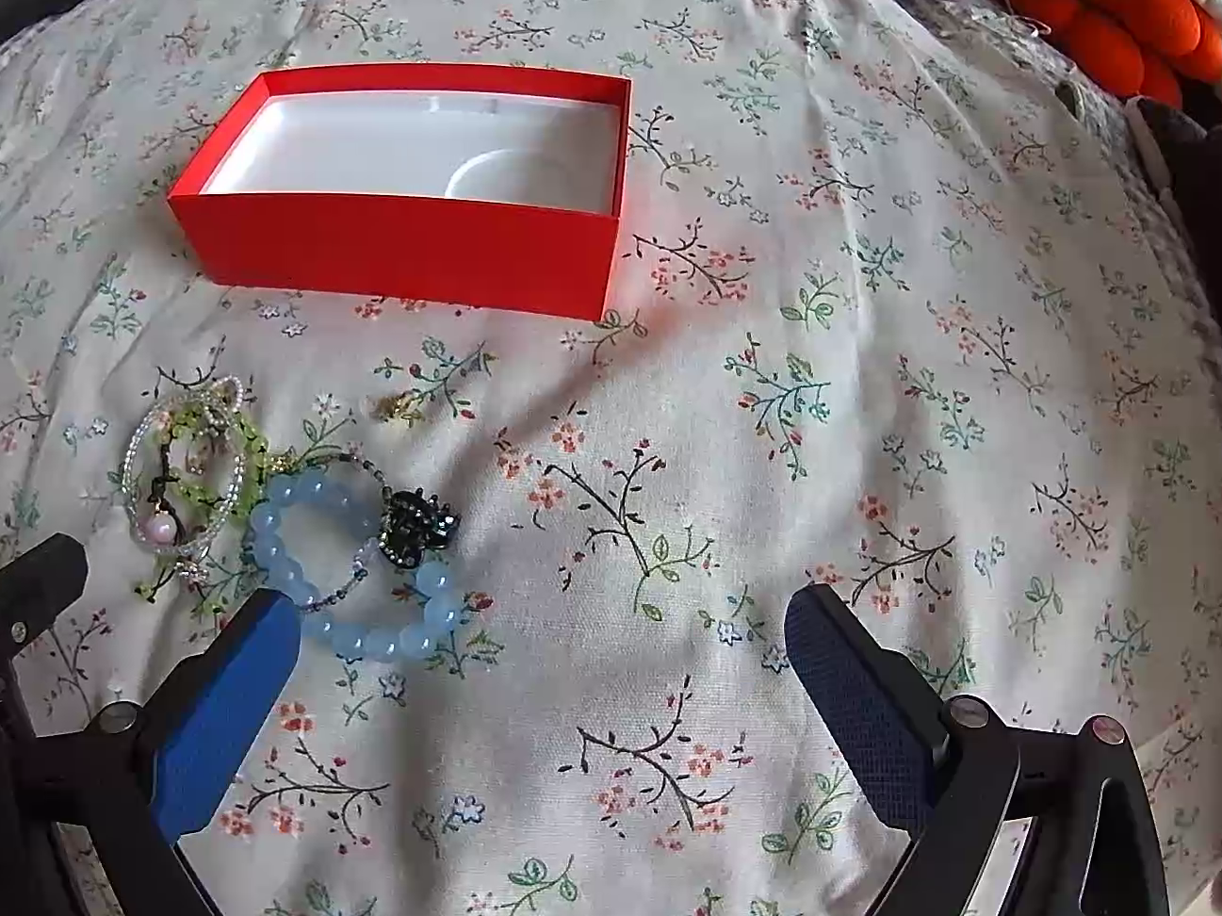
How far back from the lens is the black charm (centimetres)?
About 18 centimetres.
